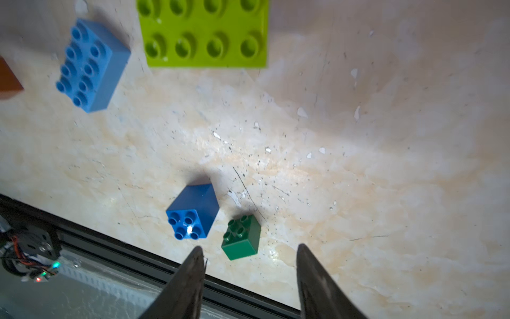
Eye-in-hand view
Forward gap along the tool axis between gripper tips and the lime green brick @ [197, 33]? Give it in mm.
~37 millimetres.
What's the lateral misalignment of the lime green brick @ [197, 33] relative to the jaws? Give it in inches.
Left: 1.0 inches.
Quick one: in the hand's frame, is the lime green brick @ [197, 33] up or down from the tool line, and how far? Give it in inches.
Up: 3.8 inches.
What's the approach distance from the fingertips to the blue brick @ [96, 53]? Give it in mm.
~92 millimetres.
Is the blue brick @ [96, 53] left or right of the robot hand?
Left.
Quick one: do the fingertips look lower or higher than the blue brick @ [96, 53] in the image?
Lower.
